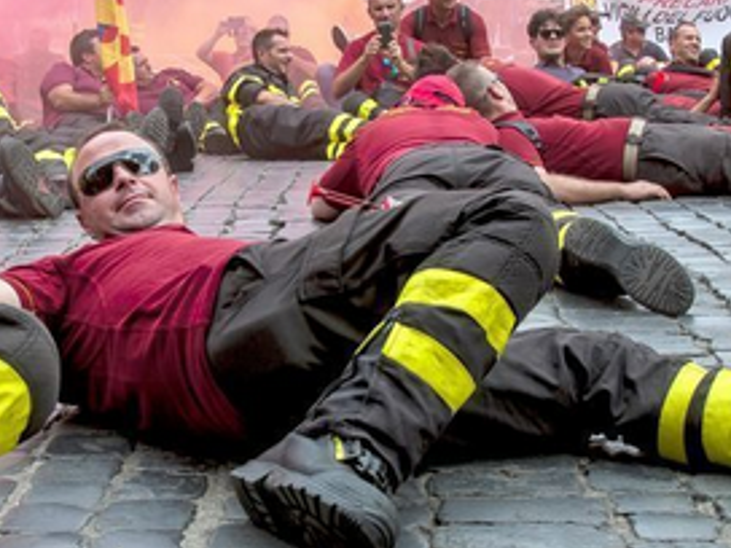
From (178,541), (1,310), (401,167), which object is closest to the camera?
(1,310)

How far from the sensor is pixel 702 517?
128 inches

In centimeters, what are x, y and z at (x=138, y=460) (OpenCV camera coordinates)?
(-51, 42, 375)

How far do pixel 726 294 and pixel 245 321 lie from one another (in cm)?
278

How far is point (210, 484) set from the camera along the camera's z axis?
3536mm

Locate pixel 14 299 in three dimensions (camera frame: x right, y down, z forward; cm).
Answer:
(-75, 5, 359)

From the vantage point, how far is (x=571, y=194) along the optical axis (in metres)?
7.98

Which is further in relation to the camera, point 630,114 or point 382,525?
point 630,114

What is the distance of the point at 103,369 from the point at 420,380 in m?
0.93

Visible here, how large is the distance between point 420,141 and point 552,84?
365 centimetres

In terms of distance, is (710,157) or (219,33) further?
(219,33)

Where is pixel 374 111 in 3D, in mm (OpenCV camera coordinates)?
(60, -1042, 10810)

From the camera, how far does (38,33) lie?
18.4 m

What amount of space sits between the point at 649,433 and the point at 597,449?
222 millimetres

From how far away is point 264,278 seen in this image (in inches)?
137

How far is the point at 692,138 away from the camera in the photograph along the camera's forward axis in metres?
8.25

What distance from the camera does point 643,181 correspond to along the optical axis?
8227 mm

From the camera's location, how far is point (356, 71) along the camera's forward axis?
11177 mm

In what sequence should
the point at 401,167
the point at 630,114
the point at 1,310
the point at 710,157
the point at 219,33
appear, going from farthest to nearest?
1. the point at 219,33
2. the point at 630,114
3. the point at 710,157
4. the point at 401,167
5. the point at 1,310

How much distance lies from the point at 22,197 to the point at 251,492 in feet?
18.2

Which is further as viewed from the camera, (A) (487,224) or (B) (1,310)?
(A) (487,224)

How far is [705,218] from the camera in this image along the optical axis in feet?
24.9

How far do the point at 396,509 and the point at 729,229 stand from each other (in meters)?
4.51
